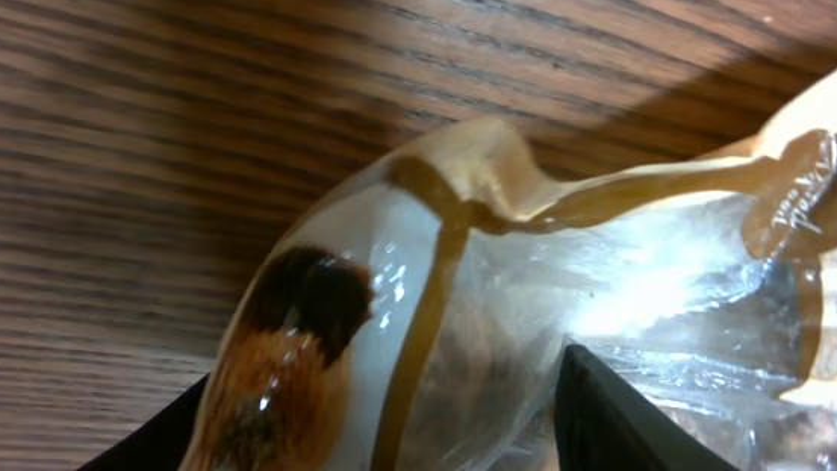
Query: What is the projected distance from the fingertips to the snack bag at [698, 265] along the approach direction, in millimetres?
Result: About 5 millimetres
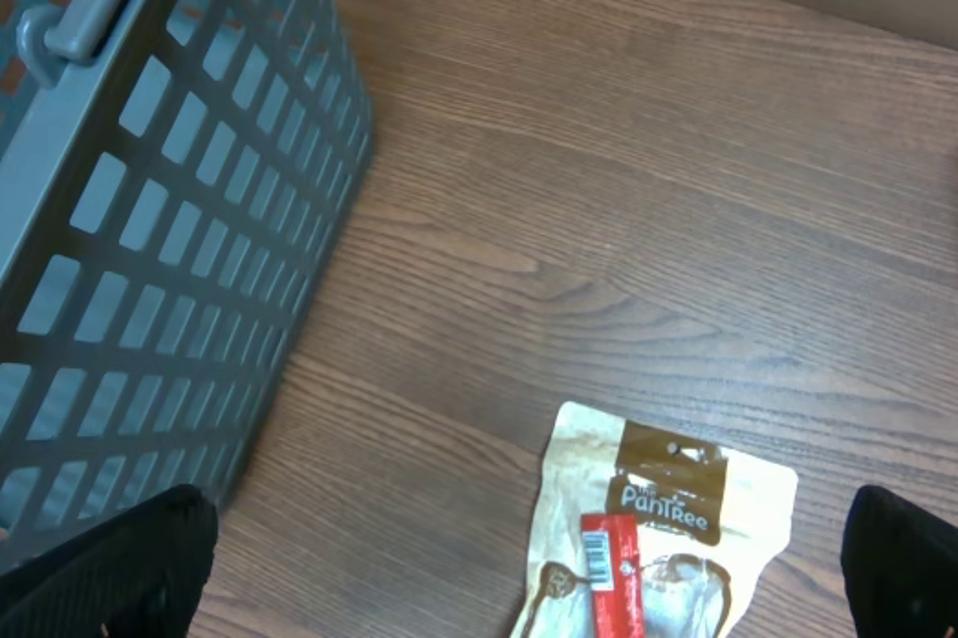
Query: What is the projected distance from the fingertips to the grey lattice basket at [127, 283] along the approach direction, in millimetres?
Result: About 127 millimetres
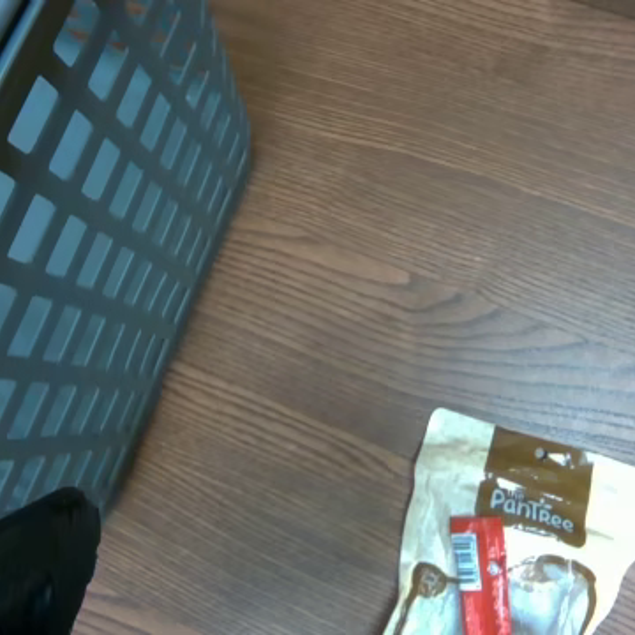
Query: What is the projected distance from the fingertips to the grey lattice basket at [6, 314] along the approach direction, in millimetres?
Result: About 123 millimetres
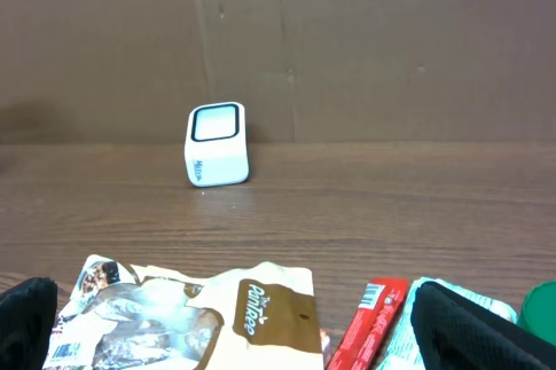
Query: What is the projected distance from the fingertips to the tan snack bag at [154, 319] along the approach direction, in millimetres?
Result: About 154 millimetres
